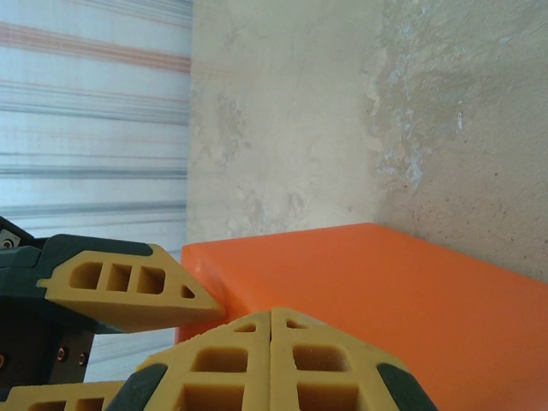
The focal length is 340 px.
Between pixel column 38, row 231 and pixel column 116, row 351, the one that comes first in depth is pixel column 38, row 231.
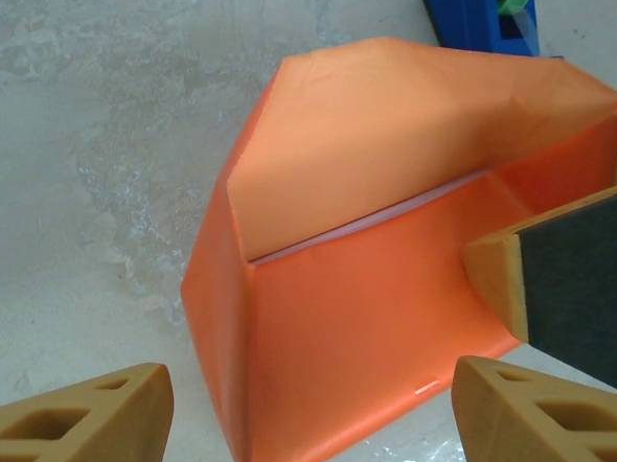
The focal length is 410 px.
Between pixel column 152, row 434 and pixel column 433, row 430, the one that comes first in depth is pixel column 152, row 434.
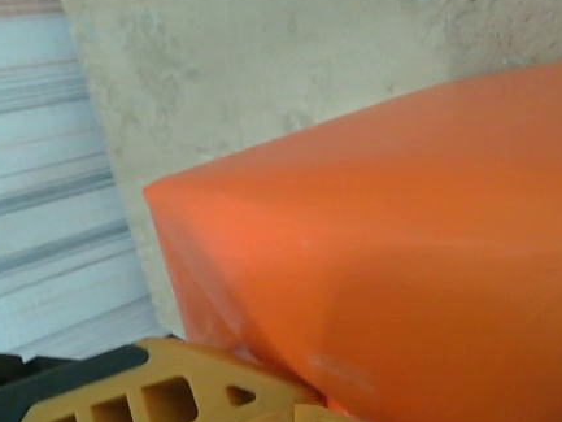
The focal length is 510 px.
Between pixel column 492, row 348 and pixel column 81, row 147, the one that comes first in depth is pixel column 492, row 348.
